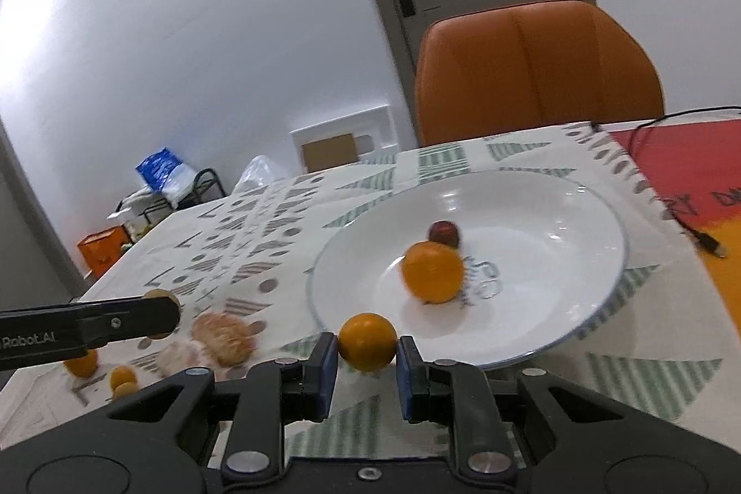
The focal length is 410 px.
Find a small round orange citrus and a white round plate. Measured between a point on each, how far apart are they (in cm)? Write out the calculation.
Small round orange citrus: pixel (368, 339), depth ≈ 13.4 cm
White round plate: pixel (543, 250), depth ≈ 27.5 cm
Gap across the image ≈ 12.7 cm
Depth gap = 27.5 - 13.4 = 14.1 cm
Distance = sqrt(gap across the image^2 + depth gap^2) = sqrt(12.7^2 + 14.1^2) = 19.0 cm
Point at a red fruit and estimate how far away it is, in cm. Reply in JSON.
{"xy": [448, 232], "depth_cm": 30.9}
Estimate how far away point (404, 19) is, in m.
1.486
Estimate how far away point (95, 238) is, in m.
2.221
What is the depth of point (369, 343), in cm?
13.4
